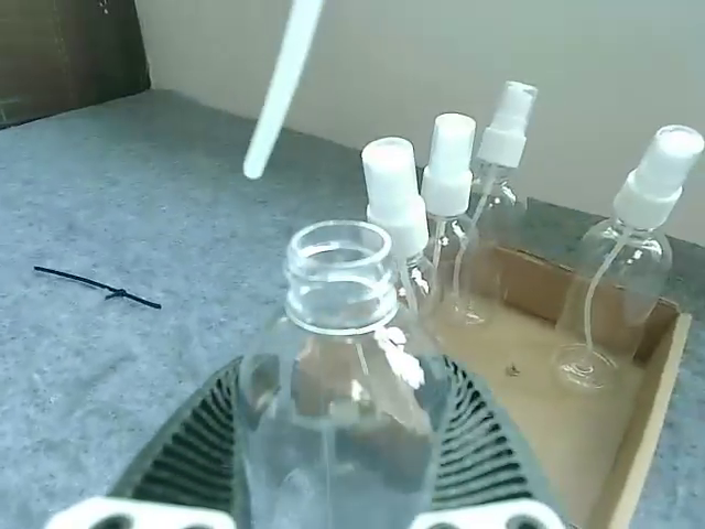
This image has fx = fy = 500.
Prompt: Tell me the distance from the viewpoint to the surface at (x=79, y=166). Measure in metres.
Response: about 0.496 m

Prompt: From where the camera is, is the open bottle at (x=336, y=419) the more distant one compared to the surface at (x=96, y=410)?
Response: no

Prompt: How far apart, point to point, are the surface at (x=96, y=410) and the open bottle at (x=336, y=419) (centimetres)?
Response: about 21.4 cm

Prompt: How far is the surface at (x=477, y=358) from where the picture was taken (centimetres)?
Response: about 29.2 cm

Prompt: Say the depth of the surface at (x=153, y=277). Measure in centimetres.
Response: about 35.0 cm

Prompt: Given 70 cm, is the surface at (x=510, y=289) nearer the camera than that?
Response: yes

